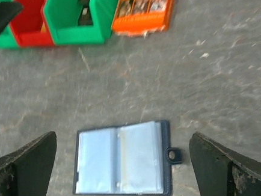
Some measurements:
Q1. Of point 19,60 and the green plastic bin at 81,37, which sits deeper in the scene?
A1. Point 19,60

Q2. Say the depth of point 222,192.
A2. Approximately 10.0 cm

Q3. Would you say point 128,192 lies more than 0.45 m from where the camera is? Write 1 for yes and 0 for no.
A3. 0

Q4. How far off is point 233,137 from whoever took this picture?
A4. Approximately 29.2 cm

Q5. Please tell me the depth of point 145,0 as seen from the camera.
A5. Approximately 41.0 cm

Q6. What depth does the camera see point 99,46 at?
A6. Approximately 45.8 cm

